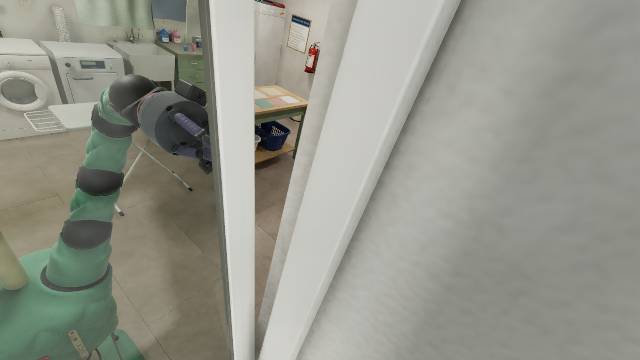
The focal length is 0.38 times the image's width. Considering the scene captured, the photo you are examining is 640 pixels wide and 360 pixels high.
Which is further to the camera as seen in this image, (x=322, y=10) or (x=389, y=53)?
(x=322, y=10)

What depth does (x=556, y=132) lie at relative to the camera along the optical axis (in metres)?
0.174

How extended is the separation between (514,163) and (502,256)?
82 mm

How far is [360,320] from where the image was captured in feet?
1.163

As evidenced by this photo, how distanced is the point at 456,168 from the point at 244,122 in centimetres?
22.6

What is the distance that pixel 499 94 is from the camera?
185 mm

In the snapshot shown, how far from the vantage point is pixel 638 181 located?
0.159 m

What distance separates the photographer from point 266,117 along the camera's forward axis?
2870 mm

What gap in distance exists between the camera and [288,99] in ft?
10.623

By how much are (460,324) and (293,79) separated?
17.025 feet

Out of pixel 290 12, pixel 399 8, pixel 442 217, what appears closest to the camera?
pixel 399 8

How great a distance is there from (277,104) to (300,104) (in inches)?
13.00

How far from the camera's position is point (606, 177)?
0.546 ft

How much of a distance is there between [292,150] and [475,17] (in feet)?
11.505

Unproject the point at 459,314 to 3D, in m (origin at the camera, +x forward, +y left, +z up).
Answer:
(0.261, -0.141, -0.136)

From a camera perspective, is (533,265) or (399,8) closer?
(399,8)

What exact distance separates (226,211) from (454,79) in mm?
284

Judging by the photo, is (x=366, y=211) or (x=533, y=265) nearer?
(x=533, y=265)

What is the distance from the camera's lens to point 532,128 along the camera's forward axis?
7.11 inches

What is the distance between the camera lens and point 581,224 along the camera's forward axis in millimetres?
181

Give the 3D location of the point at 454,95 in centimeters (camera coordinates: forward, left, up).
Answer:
(20.2, -10.5, 6.6)

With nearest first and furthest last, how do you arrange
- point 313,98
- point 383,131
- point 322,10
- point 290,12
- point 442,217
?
point 383,131, point 442,217, point 313,98, point 322,10, point 290,12

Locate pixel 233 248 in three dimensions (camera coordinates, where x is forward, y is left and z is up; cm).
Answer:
(36.6, 12.3, -9.7)
